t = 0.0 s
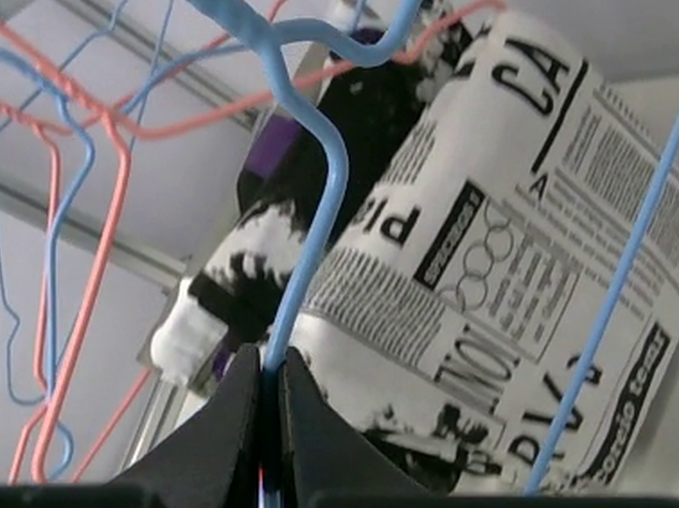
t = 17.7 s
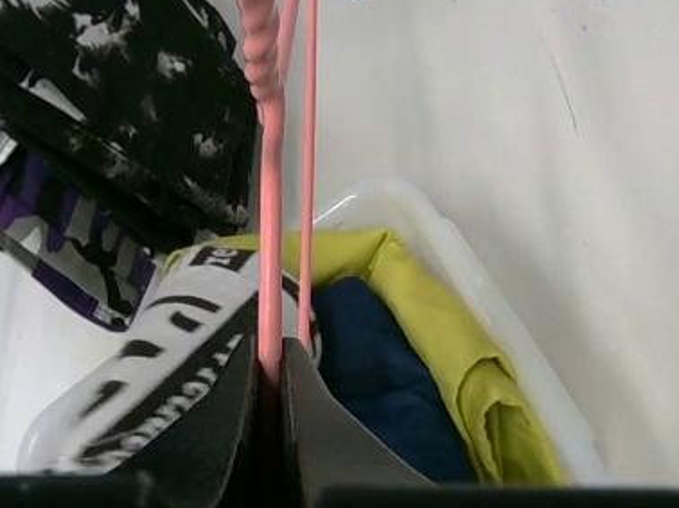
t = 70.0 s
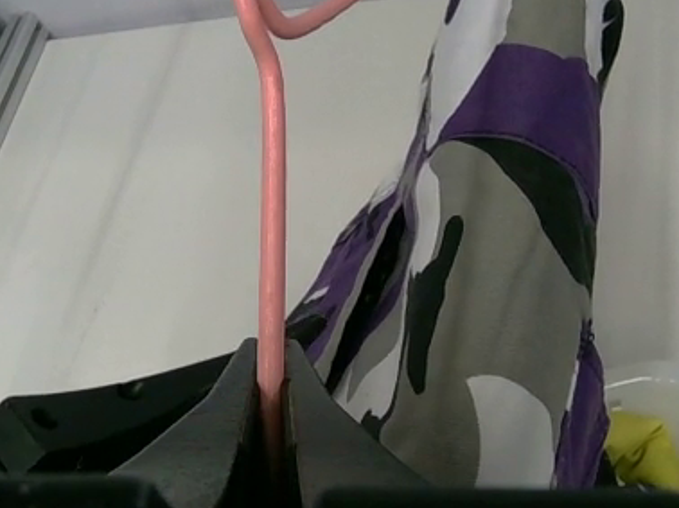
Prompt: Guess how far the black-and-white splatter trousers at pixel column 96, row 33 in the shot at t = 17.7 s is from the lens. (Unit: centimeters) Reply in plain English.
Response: The estimated depth of the black-and-white splatter trousers at pixel column 96, row 33 in the shot at t = 17.7 s from the camera is 43.1 centimeters.

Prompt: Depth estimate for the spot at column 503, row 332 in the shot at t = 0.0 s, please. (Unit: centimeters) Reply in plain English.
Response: The depth at the spot at column 503, row 332 in the shot at t = 0.0 s is 37.3 centimeters.

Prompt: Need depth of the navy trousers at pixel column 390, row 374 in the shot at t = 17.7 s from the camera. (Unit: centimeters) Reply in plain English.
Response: The picture puts the navy trousers at pixel column 390, row 374 in the shot at t = 17.7 s at a depth of 37.7 centimeters.

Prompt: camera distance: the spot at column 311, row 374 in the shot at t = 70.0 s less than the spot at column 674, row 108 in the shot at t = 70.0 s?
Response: yes

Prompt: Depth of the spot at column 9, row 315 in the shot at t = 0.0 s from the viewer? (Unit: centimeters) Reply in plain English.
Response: The picture puts the spot at column 9, row 315 in the shot at t = 0.0 s at a depth of 86.8 centimeters.

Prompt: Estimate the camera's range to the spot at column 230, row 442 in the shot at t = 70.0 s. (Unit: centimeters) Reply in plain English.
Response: The estimated depth of the spot at column 230, row 442 in the shot at t = 70.0 s from the camera is 9.0 centimeters.

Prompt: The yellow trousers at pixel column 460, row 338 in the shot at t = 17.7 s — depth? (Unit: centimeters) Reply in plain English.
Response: The yellow trousers at pixel column 460, row 338 in the shot at t = 17.7 s is at a depth of 35.6 centimeters.

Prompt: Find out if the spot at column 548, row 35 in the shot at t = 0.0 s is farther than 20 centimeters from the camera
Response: yes

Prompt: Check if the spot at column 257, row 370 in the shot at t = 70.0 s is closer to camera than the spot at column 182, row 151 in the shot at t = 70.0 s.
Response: yes

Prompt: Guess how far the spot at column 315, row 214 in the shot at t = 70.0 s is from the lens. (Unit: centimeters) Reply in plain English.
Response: The distance from the camera to the spot at column 315, row 214 in the shot at t = 70.0 s is 63.4 centimeters.

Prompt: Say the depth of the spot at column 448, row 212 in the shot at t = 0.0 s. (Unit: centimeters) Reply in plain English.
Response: The distance from the camera to the spot at column 448, row 212 in the shot at t = 0.0 s is 34.7 centimeters.

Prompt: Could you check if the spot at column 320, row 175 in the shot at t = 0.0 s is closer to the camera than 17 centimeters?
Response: no

